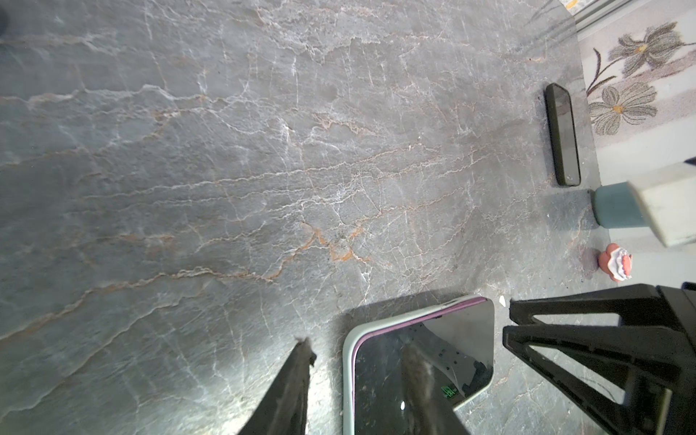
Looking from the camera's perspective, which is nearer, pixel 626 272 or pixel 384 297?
pixel 384 297

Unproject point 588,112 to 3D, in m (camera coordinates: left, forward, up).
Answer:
(-0.476, 0.499, 0.197)

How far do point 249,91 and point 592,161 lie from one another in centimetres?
62.4

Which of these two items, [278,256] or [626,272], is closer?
[278,256]

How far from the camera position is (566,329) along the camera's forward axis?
14.4 cm

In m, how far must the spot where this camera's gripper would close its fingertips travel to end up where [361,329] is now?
0.06

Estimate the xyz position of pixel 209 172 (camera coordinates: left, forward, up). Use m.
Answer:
(0.075, 0.124, 0.020)

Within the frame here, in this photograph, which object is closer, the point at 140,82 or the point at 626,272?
the point at 140,82

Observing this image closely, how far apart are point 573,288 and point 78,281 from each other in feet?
1.66

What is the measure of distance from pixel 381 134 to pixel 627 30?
2.374 ft

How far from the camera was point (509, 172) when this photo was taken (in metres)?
0.29

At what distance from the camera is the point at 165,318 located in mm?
109

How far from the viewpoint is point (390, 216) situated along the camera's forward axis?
0.18 m

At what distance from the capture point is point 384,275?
0.578ft

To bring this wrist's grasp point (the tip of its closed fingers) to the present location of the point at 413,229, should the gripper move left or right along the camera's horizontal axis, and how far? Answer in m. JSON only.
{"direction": "right", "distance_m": 0.047}

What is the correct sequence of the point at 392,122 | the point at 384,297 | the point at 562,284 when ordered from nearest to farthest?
the point at 384,297 < the point at 392,122 < the point at 562,284

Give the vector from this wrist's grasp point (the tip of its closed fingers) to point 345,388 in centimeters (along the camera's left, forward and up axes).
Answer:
(0.6, 5.0, -4.6)

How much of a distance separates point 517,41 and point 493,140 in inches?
7.15

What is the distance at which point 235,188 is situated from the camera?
130 mm

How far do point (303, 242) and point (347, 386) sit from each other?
0.08 meters

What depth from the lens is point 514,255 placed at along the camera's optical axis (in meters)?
0.28

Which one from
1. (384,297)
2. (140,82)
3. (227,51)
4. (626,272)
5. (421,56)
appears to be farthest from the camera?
(626,272)

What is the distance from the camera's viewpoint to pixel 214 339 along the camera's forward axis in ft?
0.39

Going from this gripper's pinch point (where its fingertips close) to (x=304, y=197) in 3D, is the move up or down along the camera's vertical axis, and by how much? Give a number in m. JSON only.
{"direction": "up", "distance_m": 0.061}

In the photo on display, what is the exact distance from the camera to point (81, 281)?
0.10 meters

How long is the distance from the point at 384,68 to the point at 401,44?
1.39 inches

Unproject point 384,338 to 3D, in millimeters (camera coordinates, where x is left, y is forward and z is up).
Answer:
(-18, 154, -73)
